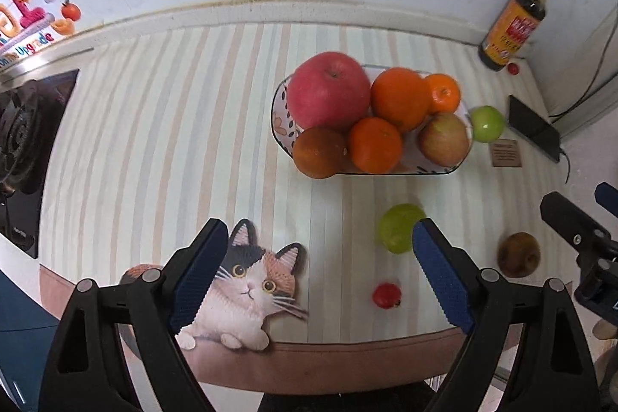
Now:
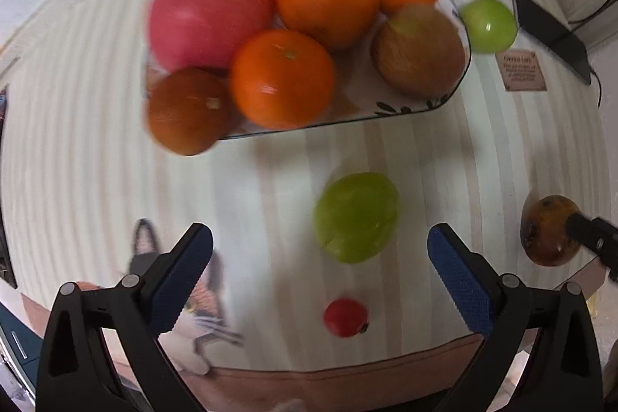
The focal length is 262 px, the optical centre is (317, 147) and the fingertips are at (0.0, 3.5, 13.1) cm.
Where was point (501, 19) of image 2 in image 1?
[494, 122]
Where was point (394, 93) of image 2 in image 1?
[427, 162]
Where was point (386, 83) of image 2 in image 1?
[424, 156]
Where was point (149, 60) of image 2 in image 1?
[277, 111]
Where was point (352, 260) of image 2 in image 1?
[398, 253]
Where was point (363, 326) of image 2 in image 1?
[395, 307]
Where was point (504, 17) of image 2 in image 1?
[496, 120]
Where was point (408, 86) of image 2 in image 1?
[436, 159]
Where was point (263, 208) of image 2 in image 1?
[342, 221]
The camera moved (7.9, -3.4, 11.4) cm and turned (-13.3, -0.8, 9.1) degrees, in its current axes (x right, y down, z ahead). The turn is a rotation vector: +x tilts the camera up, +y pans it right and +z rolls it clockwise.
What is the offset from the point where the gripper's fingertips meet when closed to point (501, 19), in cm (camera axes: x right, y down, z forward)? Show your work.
In image 1: (494, 122)
Lens distortion: too large to triangulate
Depth ~ 16.1 cm
Right of the camera ~ 15.5 cm
Down from the camera ~ -10.7 cm
From the fingertips = (right, down, depth) - fingertips = (15.5, -10.7, 16.1) - (0.0, 3.5, 13.1) = (15.5, -14.2, 3.0) cm
Is that point where the fingertips would close? no
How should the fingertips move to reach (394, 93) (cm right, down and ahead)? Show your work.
In image 1: (427, 162)
Lens distortion: too large to triangulate
Depth ~ 17.1 cm
Right of the camera ~ 5.2 cm
Down from the camera ~ -3.7 cm
From the fingertips = (right, down, depth) - fingertips = (5.2, -3.7, 17.1) - (0.0, 3.5, 13.1) = (5.2, -7.2, 4.0) cm
Is that point where the fingertips would close? no
